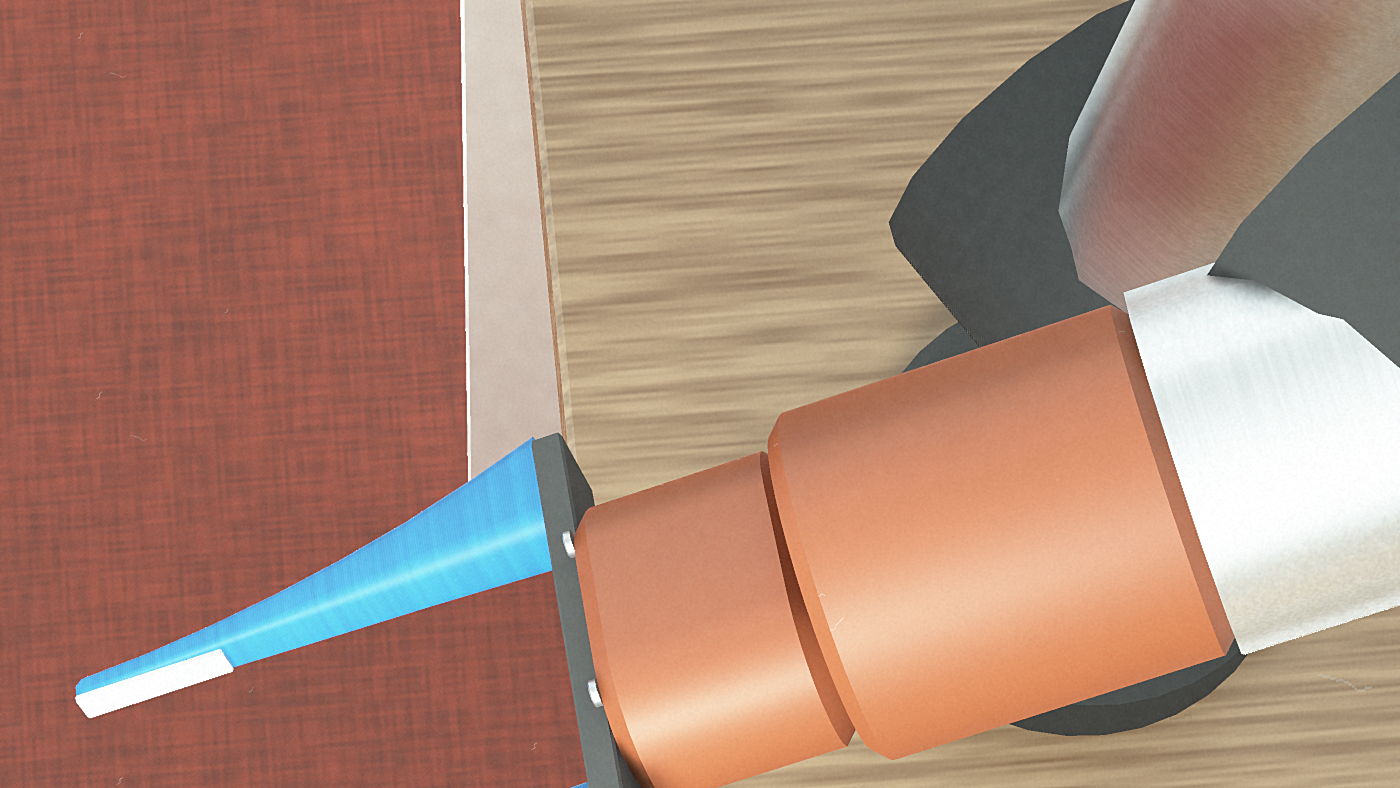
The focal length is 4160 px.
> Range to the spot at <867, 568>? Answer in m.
approximately 0.707 meters
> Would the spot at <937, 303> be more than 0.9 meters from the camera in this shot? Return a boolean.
true
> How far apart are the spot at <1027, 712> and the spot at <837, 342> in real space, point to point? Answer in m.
approximately 0.412 meters
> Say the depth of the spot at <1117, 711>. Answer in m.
approximately 1.071 meters
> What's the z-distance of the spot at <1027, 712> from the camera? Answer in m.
approximately 0.726 meters
